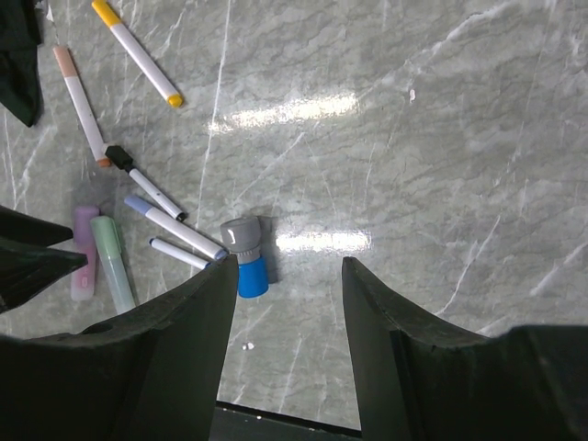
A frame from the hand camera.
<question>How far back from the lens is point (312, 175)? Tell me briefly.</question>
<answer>Roughly 29 cm.</answer>
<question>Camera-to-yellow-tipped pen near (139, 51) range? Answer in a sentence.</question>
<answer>Its depth is about 32 cm.</answer>
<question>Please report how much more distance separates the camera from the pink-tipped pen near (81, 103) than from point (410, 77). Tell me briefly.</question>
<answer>Looks like 12 cm.</answer>
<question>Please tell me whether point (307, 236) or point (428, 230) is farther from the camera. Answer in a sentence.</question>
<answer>It's point (307, 236).</answer>
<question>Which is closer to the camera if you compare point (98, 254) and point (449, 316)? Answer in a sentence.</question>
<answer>Point (449, 316) is closer to the camera.</answer>
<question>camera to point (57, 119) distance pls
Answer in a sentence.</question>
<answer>Its depth is about 39 cm.</answer>
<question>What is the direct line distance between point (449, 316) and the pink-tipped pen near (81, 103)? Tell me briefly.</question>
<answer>About 39 cm.</answer>
